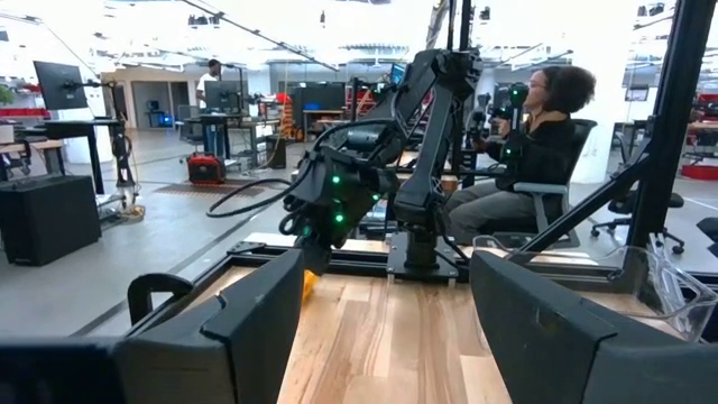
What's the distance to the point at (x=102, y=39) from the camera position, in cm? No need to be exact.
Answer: 468 centimetres
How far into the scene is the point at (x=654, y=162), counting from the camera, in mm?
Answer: 562 millimetres
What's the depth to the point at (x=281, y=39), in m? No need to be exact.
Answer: 4.96 metres
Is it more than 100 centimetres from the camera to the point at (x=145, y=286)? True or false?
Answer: false
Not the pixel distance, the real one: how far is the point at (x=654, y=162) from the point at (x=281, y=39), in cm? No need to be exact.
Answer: 515 centimetres
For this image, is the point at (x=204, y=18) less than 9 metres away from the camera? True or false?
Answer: true
